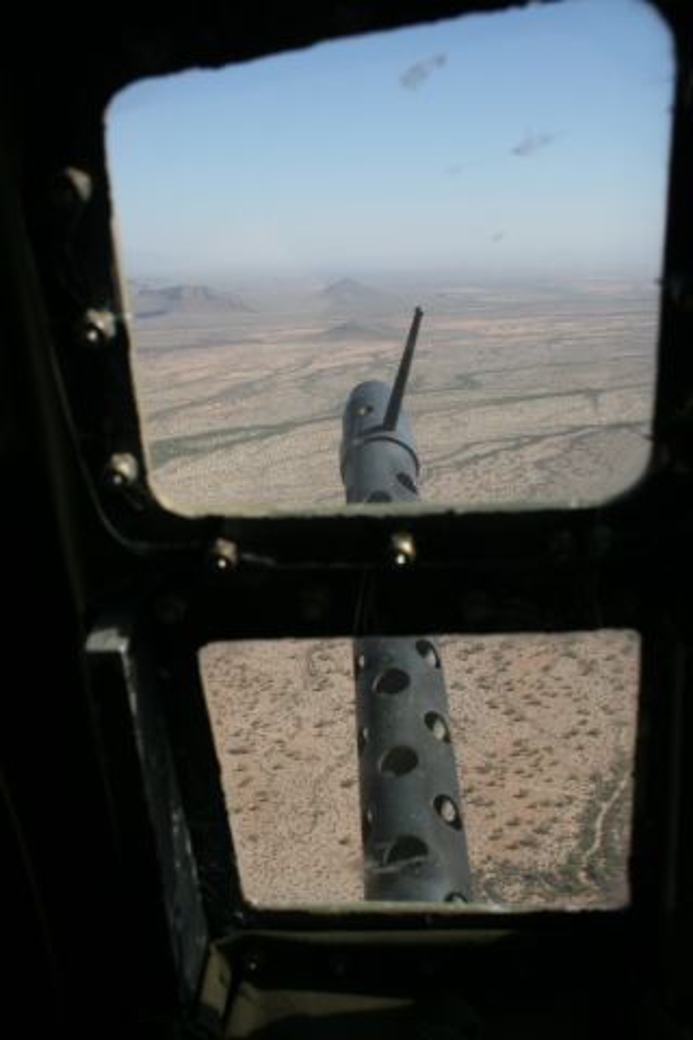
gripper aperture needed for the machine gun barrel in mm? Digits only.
62
